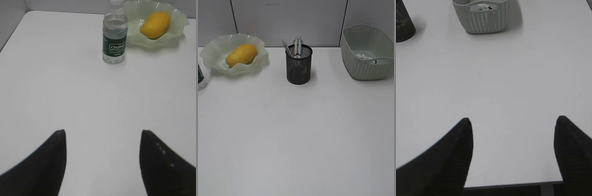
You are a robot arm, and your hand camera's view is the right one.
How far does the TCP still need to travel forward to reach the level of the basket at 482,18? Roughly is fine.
Something like 42 cm.
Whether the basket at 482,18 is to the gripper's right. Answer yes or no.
No.
